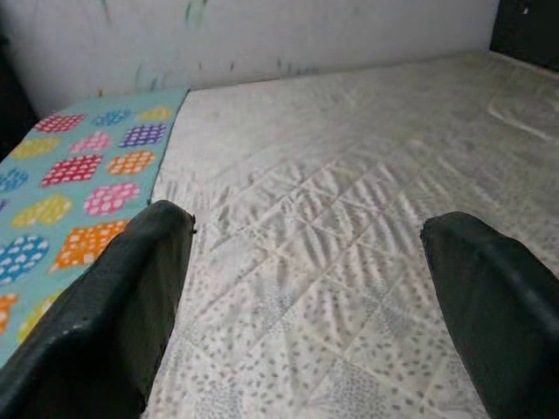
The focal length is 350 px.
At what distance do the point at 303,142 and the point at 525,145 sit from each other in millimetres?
514

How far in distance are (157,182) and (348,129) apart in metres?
0.511

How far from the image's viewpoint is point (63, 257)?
2.150 feet

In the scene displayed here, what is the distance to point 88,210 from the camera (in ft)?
2.530

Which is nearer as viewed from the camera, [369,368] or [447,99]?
[369,368]

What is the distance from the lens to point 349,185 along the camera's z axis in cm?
74.3

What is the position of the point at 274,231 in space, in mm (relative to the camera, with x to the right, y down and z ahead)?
(-8, 48, 651)

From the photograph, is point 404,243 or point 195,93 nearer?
point 404,243

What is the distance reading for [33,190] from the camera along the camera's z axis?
862 mm

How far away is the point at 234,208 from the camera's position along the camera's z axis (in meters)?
0.723

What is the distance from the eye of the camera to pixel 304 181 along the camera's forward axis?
0.776 m

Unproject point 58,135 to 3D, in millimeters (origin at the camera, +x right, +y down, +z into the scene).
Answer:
(-679, -216, 1100)

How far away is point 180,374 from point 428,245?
1.422 feet

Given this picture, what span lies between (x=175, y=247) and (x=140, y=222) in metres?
0.010

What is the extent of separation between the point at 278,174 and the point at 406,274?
38.0 cm

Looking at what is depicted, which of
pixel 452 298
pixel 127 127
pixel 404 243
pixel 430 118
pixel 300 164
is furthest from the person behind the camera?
pixel 127 127

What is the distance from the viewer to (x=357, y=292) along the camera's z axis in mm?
519

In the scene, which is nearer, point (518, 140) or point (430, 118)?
point (518, 140)

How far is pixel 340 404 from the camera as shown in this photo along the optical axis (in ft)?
1.304

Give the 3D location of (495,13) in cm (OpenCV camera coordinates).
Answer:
(81.8, -72.5, 134.5)

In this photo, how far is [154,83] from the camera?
4.492ft

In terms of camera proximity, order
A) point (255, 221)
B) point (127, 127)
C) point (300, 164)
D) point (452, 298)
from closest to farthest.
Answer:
point (452, 298) < point (255, 221) < point (300, 164) < point (127, 127)

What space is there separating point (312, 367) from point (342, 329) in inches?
2.61
